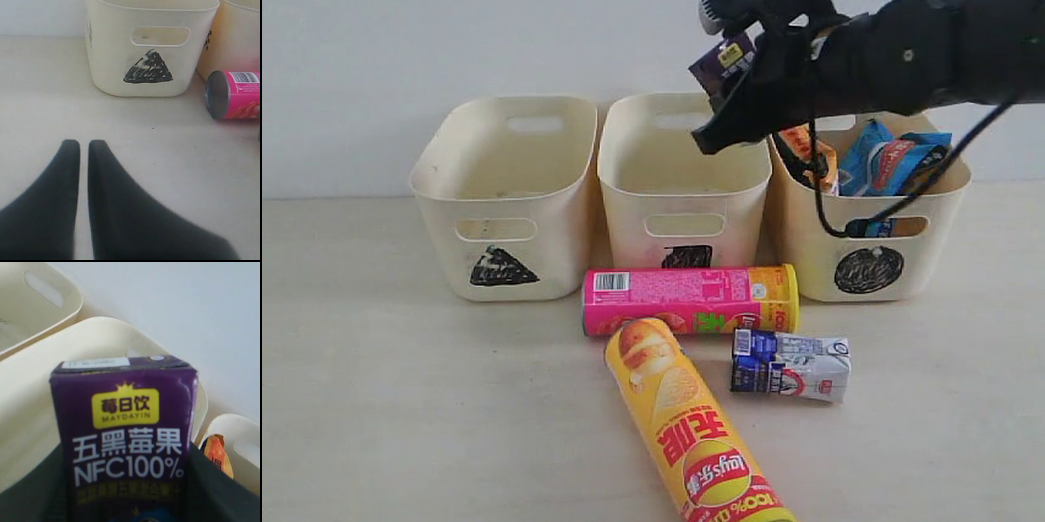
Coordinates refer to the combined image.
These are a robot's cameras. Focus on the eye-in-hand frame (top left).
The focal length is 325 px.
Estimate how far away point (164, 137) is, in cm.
42.5
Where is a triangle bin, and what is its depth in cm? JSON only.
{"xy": [150, 36], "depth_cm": 57.0}
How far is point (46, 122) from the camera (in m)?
0.44
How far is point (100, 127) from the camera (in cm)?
43.5
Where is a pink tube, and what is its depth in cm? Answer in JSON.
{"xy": [255, 94], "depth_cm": 42.5}
